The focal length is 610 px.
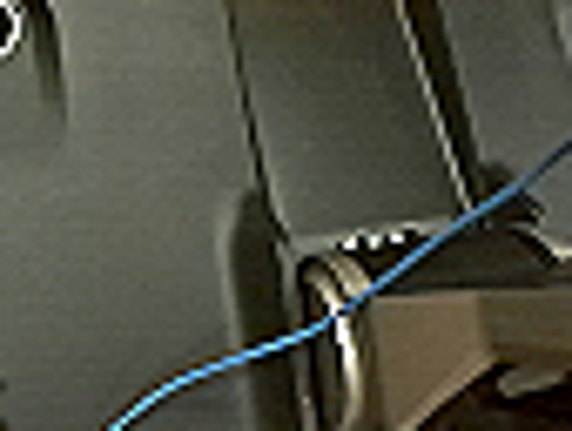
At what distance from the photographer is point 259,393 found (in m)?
0.384

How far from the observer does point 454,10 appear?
20.97 inches

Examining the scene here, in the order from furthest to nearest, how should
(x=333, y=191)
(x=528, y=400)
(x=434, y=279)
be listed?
(x=333, y=191) → (x=434, y=279) → (x=528, y=400)

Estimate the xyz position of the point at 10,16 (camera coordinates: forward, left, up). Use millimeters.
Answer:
(403, 179, 129)

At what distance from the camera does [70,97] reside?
410 mm

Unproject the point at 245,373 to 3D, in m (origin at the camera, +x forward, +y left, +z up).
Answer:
(0.386, 0.025, -0.100)

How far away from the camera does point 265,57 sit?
0.501 m

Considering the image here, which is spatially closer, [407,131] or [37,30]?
[37,30]

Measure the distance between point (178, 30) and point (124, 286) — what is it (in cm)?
18.4

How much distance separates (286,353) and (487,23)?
0.350m

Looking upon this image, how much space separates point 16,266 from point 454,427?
0.275m

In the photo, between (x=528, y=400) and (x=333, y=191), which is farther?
(x=333, y=191)

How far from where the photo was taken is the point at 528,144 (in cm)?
52.6

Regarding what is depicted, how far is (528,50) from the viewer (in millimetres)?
547

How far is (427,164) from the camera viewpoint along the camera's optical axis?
51.8 centimetres

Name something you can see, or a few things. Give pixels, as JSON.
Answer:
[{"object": "thin blue cable", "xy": [252, 353]}]

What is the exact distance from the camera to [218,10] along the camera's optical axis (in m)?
0.452

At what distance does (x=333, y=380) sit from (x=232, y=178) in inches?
5.99
